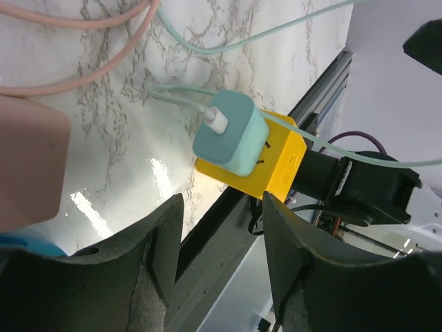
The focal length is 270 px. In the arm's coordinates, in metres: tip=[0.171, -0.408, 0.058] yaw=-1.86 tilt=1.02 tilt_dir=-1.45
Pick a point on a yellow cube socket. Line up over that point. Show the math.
Yellow cube socket: pixel (280, 162)
Where the gripper would land: (158, 174)
Gap right in the image ≈ 0.057 m
Gap up in the image ≈ 0.000 m
Image right, in the arm's axes = (cos(yaw), sin(yaw)) = (cos(-1.86), sin(-1.86)) = (-0.285, -0.958)
Image up, in the arm's axes = (-sin(yaw), cos(yaw)) = (0.958, -0.285)
Move = gap right × image right + gap up × image up = 0.057 × (-0.285, -0.958) + 0.000 × (0.958, -0.285) = (-0.016, -0.055) m
Goal = tip + move = (0.171, -0.408) + (-0.016, -0.055) = (0.155, -0.463) m
Length of the move = √((-0.016)² + (-0.055)²) = 0.057 m
Lined up to begin with (within 0.02 m)? 0.057 ≥ 0.02, so no
